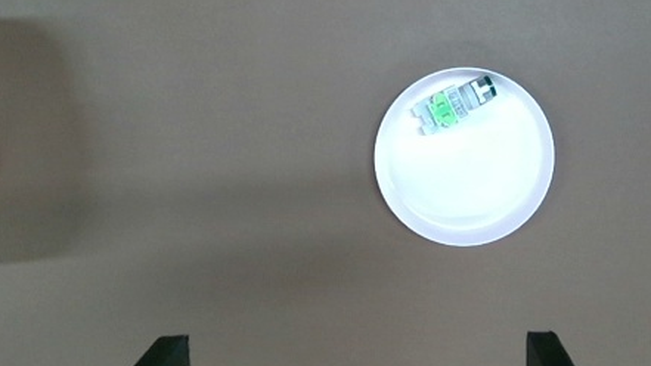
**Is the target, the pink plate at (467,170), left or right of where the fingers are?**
right

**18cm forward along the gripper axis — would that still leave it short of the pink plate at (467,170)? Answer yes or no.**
yes

